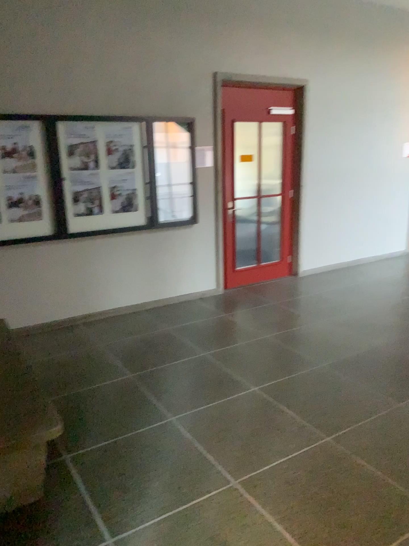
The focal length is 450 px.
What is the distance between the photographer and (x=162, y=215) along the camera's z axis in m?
4.92

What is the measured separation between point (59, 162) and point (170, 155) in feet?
3.86

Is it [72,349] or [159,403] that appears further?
[72,349]

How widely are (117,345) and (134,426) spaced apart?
1291mm

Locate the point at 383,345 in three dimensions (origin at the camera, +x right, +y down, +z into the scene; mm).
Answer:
(1541, 672, 3889)

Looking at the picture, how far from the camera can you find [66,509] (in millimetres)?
2174

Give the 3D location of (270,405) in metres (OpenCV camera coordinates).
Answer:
(0.45, 0.92, 3.03)

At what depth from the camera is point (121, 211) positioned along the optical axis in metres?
4.66

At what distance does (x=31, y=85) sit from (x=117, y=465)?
3227 millimetres

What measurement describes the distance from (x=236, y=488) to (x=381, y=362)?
6.02ft

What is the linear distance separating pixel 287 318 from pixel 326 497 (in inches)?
98.2

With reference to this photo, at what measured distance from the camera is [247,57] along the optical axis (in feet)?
16.3

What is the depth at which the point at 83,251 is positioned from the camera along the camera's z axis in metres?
4.54

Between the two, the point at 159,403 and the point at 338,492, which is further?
the point at 159,403

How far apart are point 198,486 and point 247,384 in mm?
1103

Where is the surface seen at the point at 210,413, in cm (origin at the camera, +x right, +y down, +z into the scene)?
(5, 95, 294)

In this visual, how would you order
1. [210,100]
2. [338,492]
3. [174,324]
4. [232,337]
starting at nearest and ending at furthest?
[338,492], [232,337], [174,324], [210,100]

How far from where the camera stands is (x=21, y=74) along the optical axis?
12.8 ft

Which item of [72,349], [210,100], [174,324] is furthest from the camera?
[210,100]

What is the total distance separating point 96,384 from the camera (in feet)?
10.9

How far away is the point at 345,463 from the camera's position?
2.45 m

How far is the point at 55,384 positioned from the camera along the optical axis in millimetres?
3297

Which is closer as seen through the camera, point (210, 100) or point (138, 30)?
point (138, 30)
